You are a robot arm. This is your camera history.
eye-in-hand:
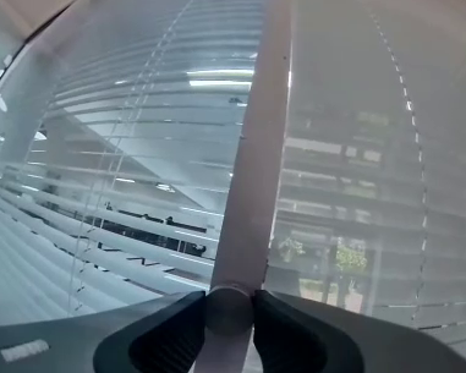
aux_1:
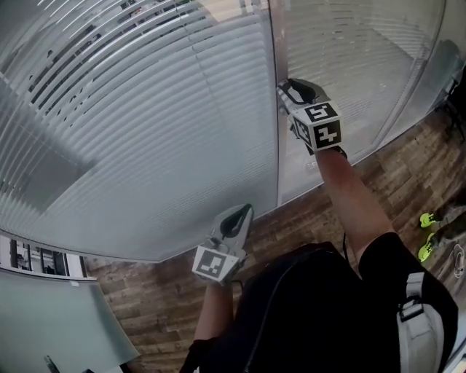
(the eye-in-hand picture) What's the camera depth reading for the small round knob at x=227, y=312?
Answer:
about 94 mm
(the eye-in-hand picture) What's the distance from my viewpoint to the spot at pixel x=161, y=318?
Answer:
about 63 mm
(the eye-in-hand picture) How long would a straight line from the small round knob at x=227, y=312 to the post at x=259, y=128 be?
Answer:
about 116 mm
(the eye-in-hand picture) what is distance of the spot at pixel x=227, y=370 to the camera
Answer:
about 88 mm
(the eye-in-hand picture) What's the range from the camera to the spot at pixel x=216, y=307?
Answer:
about 94 mm
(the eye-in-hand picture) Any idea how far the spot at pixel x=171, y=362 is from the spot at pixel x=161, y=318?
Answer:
about 26 mm
